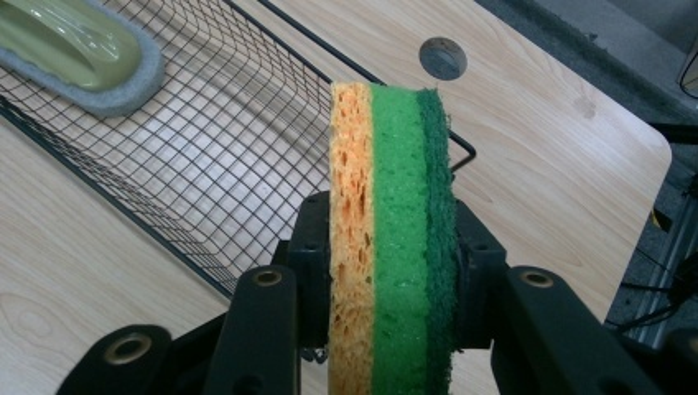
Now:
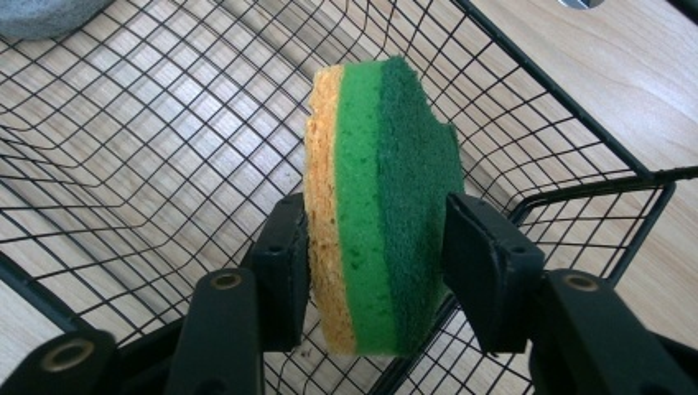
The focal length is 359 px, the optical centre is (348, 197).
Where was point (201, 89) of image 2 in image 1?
[211, 140]
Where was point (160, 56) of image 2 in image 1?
[186, 122]
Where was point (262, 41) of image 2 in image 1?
[247, 110]
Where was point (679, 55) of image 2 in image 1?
[511, 105]
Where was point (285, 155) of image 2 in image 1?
[263, 177]
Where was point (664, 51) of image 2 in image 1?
[501, 103]
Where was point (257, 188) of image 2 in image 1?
[246, 197]
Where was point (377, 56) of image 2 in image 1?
[318, 116]
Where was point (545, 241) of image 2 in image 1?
hidden
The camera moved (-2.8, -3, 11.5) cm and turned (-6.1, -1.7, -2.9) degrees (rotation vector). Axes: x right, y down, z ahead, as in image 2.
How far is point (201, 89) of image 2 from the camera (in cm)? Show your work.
Same point in image 1: (211, 140)
Lens distortion: small
Without the rotation = (211, 140) rotated by (6.1, 1.7, 2.9) degrees = (224, 94)
Shift in x = 224 − 201 = 23 px
Pixels from centre = 224 − 348 = -124 px
Depth = (focal length × move right − pixels from centre × move ahead) / shift = (359 × (-2.8) − (-124) × 11.5) / 23 = (-1005.2 − (-1426)) / 23 = 420.8 / 23 = 18.3 cm
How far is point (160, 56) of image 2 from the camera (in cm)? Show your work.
Same point in image 1: (186, 122)
Lens distortion: small
Without the rotation = (186, 122) rotated by (6.1, 1.7, 2.9) degrees = (199, 74)
Shift in x = 199 − 160 = 39 px
Pixels from centre = 199 − 348 = -149 px
Depth = (focal length × move right − pixels from centre × move ahead) / shift = (359 × (-2.8) − (-149) × 11.5) / 39 = (-1005.2 − (-1713.5)) / 39 = 708.3 / 39 = 18.2 cm
